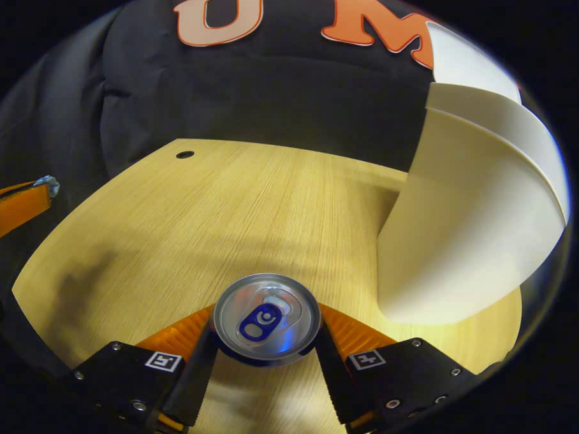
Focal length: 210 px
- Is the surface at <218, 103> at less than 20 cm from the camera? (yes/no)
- no
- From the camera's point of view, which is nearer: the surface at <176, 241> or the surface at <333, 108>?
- the surface at <176, 241>
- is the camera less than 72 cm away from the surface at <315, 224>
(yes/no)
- yes
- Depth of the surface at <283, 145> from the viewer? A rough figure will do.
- 57 cm
